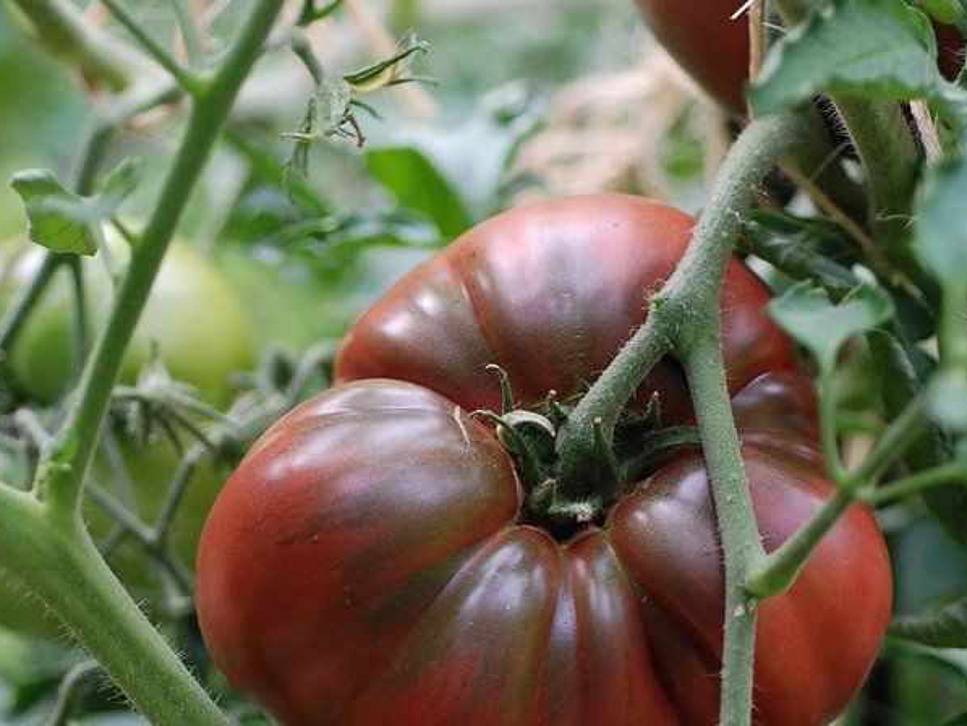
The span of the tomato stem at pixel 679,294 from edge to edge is 0.009 m.
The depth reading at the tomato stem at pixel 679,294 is 0.318 m.
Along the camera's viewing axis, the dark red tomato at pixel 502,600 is 0.312 m out.
